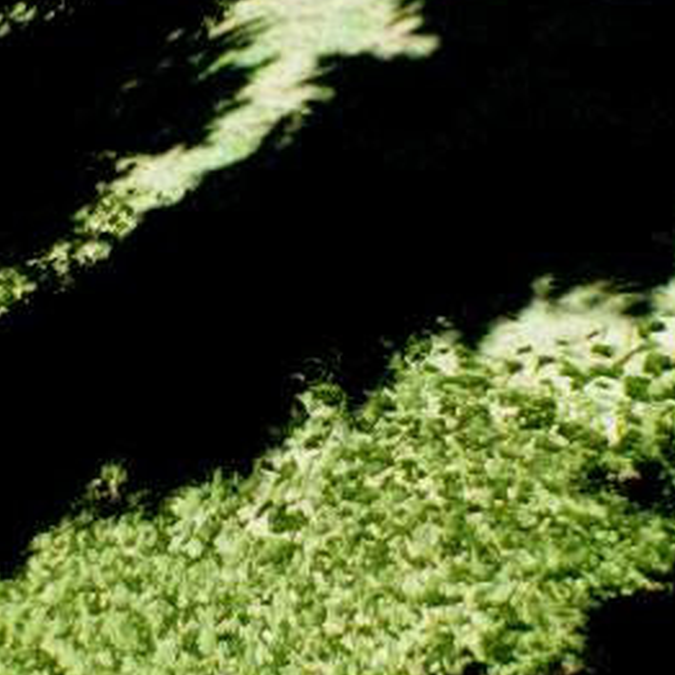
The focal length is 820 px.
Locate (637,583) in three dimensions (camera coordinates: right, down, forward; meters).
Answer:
(1.16, 0.98, 3.50)

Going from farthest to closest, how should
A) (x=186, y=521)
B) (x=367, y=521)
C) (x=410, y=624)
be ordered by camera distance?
(x=186, y=521) > (x=367, y=521) > (x=410, y=624)

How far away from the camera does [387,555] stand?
12.4 feet

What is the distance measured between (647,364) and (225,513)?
86.1 inches

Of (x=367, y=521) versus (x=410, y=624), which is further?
(x=367, y=521)

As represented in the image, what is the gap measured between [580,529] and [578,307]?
148 cm

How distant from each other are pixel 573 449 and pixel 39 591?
8.96 ft

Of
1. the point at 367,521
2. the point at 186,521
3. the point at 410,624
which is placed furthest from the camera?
the point at 186,521

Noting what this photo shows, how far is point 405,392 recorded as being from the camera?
14.9ft

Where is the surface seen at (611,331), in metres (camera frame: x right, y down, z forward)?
(1.41, -0.03, 4.60)

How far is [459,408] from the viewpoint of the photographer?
4.37m

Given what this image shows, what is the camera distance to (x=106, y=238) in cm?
644

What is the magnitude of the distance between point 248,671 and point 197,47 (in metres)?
6.12

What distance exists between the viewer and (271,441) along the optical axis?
14.6ft

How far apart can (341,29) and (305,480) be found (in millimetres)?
4613

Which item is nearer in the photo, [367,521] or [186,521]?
[367,521]

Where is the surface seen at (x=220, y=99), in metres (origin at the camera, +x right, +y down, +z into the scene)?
(-1.07, -2.11, 7.24)

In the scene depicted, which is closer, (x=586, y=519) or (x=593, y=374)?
(x=586, y=519)

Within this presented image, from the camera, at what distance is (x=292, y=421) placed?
445 centimetres

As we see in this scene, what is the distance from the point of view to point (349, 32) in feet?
23.7

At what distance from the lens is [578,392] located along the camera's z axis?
432 centimetres

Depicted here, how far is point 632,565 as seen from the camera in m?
3.54

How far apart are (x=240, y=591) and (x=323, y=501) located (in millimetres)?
599
